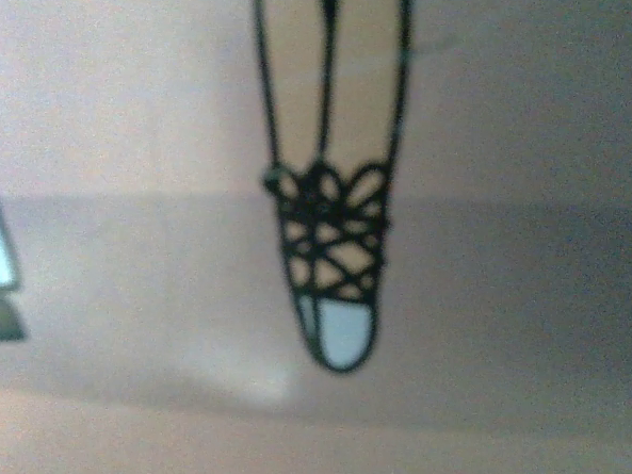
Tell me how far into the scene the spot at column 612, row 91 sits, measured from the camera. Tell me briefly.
Measured from the camera, the spot at column 612, row 91 is 3.1 inches away.
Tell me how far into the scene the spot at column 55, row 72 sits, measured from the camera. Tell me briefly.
Measured from the camera, the spot at column 55, row 72 is 4.3 inches away.
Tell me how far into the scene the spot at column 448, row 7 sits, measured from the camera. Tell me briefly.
Measured from the camera, the spot at column 448, row 7 is 3.3 inches away.
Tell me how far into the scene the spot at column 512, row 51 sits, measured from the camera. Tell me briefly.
Measured from the camera, the spot at column 512, row 51 is 3.2 inches away.
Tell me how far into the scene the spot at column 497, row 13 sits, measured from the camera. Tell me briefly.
Measured from the camera, the spot at column 497, row 13 is 3.2 inches away.
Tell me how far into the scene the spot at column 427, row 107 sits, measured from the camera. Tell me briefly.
Measured from the camera, the spot at column 427, row 107 is 3.5 inches away.
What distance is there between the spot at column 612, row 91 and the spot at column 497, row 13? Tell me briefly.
Straight-line distance, the spot at column 612, row 91 to the spot at column 497, row 13: 1.0 inches.
